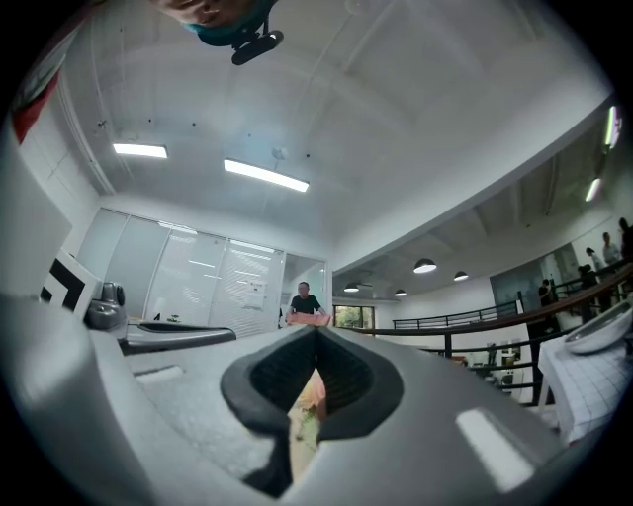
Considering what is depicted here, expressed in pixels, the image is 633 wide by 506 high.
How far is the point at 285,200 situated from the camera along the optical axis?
319.6cm

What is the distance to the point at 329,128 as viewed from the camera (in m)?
1.989

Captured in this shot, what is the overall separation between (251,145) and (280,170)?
705mm

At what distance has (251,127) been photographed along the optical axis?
1.919m

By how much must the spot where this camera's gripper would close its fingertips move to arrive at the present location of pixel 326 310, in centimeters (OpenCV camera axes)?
(18.2, 115.2, 280.8)

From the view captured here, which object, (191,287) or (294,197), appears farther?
(294,197)

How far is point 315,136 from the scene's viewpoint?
2.120m

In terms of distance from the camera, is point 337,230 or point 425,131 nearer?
point 425,131

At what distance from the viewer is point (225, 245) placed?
249.3 centimetres

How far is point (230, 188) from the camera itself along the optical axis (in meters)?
2.839

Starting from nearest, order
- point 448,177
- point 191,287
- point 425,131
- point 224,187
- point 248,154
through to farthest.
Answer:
point 448,177 → point 425,131 → point 191,287 → point 248,154 → point 224,187

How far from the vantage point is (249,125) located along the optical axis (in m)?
1.876

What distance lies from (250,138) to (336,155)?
154.5 cm

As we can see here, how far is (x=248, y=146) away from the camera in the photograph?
2200 mm

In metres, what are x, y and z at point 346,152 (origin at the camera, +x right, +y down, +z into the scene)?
(0.504, -1.762, 2.343)

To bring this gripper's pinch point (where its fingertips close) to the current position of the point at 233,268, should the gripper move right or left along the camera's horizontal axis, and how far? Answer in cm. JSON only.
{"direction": "left", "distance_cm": 148.5}

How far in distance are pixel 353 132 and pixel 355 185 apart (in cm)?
107.2

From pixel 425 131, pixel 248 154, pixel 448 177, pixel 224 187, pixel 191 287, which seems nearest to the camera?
pixel 448 177

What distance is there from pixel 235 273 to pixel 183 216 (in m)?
1.625

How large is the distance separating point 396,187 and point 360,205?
0.898 metres

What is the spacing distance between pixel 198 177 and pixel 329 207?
308.3 centimetres

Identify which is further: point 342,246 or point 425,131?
point 342,246

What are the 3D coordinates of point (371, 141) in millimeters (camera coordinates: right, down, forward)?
(898, -1863, 2112)

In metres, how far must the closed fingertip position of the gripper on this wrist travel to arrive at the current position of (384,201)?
2.578

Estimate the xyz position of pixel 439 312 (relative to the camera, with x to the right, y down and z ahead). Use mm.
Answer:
(5265, 2656, 5160)

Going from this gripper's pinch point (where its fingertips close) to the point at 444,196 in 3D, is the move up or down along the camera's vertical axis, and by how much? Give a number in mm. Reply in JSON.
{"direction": "up", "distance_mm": 683}

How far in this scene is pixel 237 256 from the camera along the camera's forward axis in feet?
8.324
